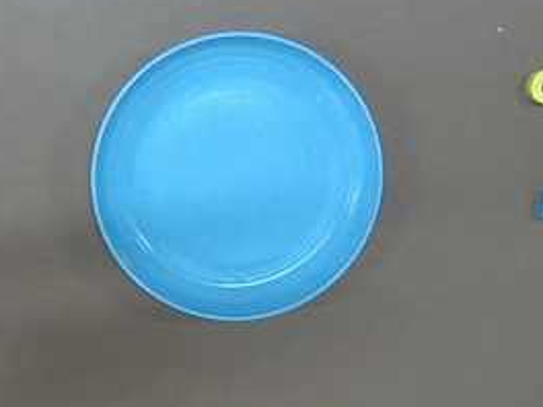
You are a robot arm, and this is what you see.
Please report the distance between the lens and point x=173, y=315. [inches] Answer: 22.6 inches
How far away from the viewer does point x=278, y=171 sit in inches? Answer: 22.2 inches
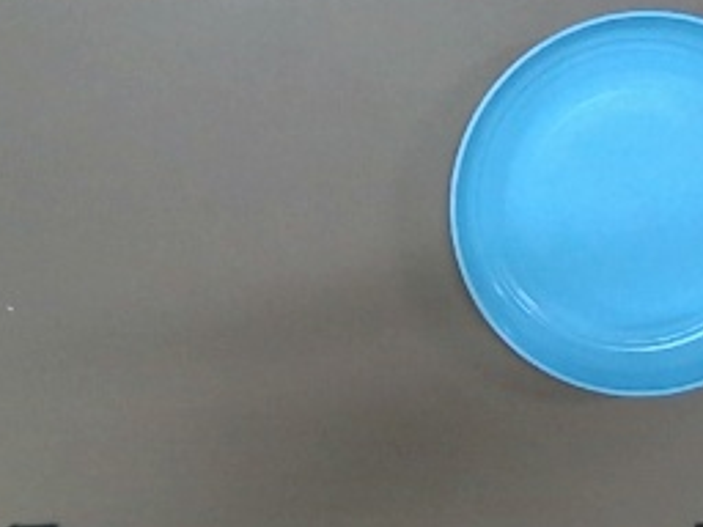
Please report the distance between the lens and point x=366, y=325. [inches] Answer: 22.6 inches
How far away from the viewer does point x=48, y=391 sit in inches? Answer: 23.4 inches
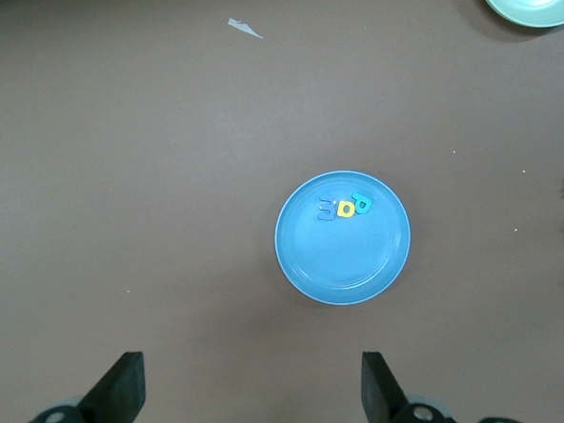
Please report the distance between the lens and point x=286, y=24. [inches] Answer: 21.0 inches
How far away from the viewer does point x=264, y=399 sit in inches? Answer: 22.7 inches
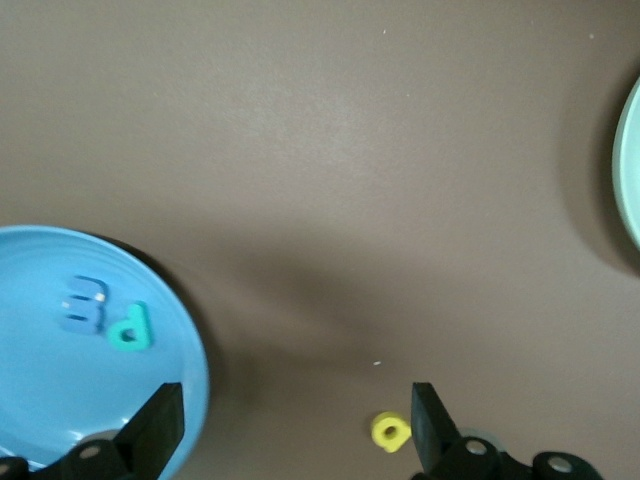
Please report the distance between the lens and point x=412, y=74. [inches] Answer: 9.8 inches
How far away from the viewer does point x=417, y=353 sit in inches? Answer: 10.9 inches
